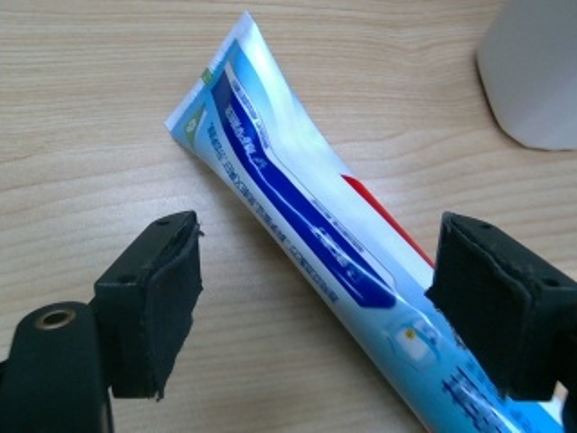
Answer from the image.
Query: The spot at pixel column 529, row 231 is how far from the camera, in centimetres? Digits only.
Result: 16.9
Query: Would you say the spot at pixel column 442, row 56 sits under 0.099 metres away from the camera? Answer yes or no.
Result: No.
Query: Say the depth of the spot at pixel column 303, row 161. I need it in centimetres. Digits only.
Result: 14.1
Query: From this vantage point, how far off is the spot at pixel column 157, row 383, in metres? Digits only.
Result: 0.071
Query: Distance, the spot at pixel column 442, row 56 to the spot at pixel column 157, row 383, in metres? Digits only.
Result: 0.200
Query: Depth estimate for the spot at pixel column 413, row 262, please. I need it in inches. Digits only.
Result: 5.0
